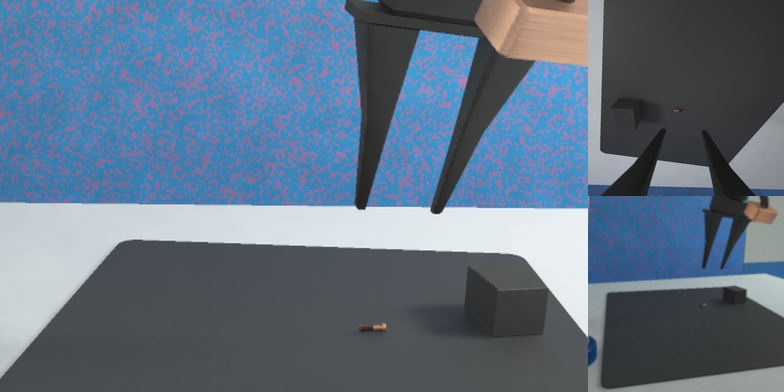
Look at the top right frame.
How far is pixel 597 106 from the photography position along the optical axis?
22.0 centimetres

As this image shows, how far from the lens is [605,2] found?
0.144 m

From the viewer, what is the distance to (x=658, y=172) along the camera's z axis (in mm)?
352

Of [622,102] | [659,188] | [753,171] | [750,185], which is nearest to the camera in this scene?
[622,102]

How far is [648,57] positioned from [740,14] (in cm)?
15.0

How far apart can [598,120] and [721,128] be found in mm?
274

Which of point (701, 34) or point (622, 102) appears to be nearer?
point (701, 34)

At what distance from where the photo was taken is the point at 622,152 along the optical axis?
0.287 meters

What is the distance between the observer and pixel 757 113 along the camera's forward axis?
0.858 feet

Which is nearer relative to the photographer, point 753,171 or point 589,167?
point 589,167

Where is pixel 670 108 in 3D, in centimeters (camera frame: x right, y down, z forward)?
(-3.1, 2.0, 23.3)

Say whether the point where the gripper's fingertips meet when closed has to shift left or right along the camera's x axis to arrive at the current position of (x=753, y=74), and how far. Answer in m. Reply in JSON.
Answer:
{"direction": "right", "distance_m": 0.129}

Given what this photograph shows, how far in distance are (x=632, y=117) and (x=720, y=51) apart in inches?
7.23

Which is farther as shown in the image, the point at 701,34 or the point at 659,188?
the point at 659,188

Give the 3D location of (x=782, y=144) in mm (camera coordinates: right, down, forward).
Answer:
(286, 140, 336)

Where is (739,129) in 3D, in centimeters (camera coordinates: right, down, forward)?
(13.2, 7.9, 28.3)

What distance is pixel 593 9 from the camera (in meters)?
0.149

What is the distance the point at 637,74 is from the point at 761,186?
631mm

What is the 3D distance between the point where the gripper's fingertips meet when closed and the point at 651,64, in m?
0.120

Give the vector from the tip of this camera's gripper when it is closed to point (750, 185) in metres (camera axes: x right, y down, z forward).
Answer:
(0.262, 0.312, 0.318)

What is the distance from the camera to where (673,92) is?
0.216 meters

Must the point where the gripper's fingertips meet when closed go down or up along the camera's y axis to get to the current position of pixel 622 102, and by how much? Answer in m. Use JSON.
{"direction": "up", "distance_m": 0.032}

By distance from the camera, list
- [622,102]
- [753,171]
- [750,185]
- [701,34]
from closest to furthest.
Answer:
[701,34] < [622,102] < [753,171] < [750,185]

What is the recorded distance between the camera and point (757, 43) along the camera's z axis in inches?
7.29

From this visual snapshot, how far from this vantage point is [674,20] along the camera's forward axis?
0.160 m

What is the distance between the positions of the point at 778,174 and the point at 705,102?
0.463 meters
